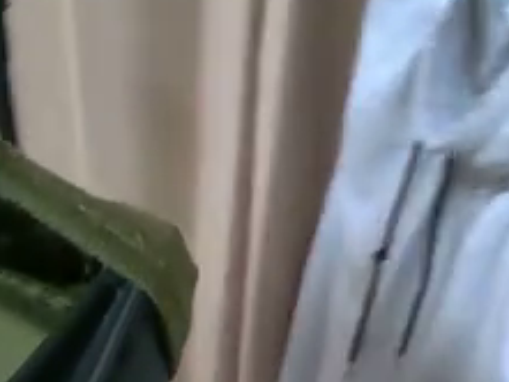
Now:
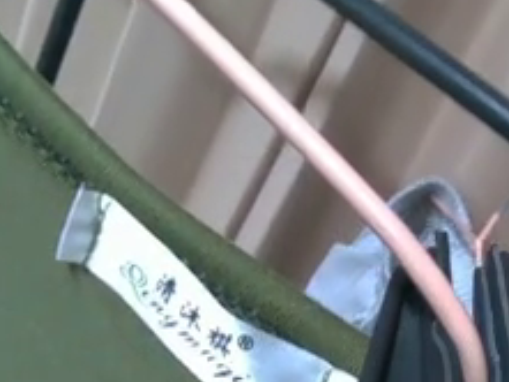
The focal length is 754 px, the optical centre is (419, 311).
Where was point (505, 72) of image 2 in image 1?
out of view
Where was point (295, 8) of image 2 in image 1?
out of view
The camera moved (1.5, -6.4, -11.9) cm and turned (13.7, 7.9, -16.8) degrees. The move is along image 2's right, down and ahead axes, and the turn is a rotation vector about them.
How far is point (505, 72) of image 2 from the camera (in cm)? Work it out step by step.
In image 1: out of view, so can't triangulate
Depth by eye ≈ 67.4 cm
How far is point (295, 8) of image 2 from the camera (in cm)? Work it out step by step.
In image 1: out of view, so can't triangulate
Depth by eye ≈ 75.4 cm
